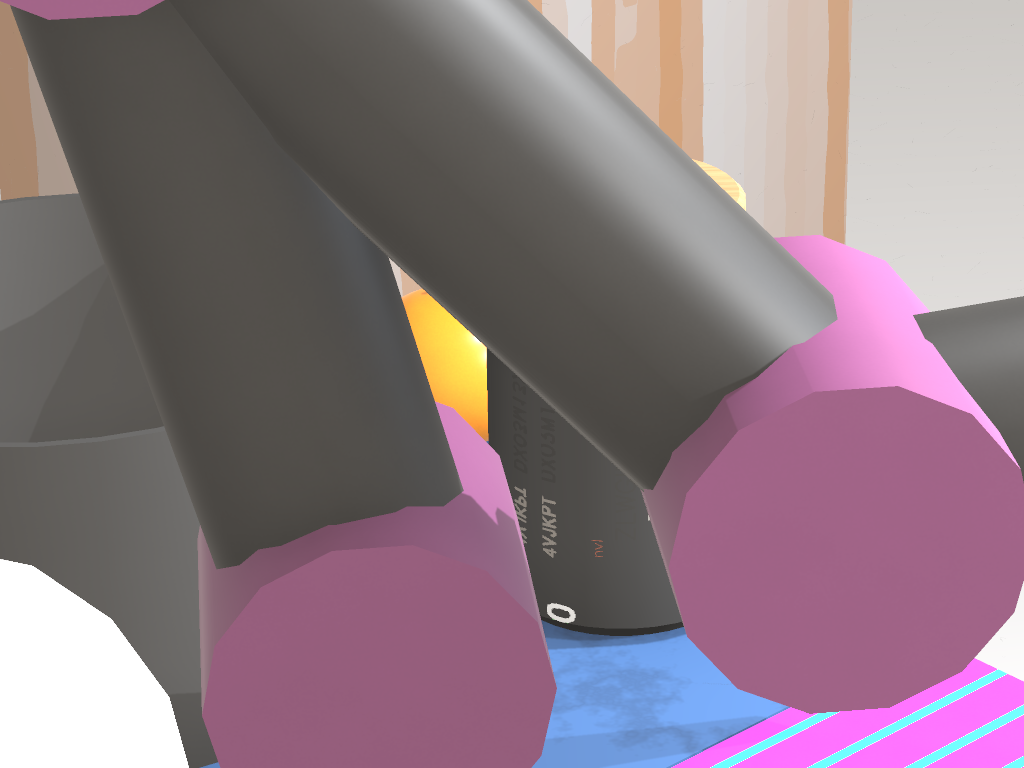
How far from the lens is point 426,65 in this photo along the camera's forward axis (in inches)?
26.70

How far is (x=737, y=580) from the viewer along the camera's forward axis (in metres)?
0.704

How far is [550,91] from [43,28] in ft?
0.369

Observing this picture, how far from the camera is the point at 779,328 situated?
0.708 m

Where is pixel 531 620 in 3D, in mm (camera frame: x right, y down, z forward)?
(5, 55, 732)

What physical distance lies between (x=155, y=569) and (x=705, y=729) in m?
0.178

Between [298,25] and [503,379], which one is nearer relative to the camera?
[298,25]

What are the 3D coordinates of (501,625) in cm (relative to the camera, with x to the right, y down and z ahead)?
(-0.2, 5.7, 73.2)

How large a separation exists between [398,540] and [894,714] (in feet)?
0.950

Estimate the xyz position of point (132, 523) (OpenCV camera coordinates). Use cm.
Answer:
(-10.9, 4.0, 89.8)

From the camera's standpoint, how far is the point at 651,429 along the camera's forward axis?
0.710 metres

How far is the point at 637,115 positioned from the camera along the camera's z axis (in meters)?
0.712

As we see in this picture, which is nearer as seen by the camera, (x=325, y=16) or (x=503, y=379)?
(x=325, y=16)

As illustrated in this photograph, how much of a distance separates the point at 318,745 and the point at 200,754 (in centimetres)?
20.7

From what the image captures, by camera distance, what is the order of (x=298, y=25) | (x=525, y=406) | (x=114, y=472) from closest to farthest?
1. (x=298, y=25)
2. (x=114, y=472)
3. (x=525, y=406)

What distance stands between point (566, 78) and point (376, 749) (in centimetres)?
16.8

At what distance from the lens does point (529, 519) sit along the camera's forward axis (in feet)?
3.283

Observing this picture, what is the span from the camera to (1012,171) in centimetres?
314.0

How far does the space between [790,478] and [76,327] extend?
441mm

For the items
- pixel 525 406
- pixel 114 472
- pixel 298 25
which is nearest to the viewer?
pixel 298 25

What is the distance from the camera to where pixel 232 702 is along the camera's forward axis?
73.3 cm

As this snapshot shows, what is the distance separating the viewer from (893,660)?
71.7 cm

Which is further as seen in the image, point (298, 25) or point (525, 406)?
point (525, 406)
